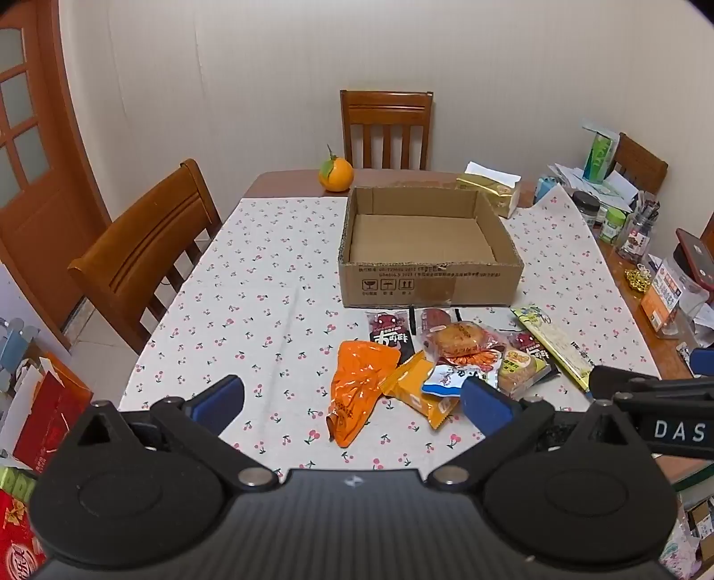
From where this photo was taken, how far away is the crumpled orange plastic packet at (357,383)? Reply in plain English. Estimated at 36.1cm.
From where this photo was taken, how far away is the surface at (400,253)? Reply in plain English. Close to 53.8cm.
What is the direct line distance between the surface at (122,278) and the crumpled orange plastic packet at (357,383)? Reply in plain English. Approximately 42.9cm.
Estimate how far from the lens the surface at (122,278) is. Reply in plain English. 46.6cm, roughly.
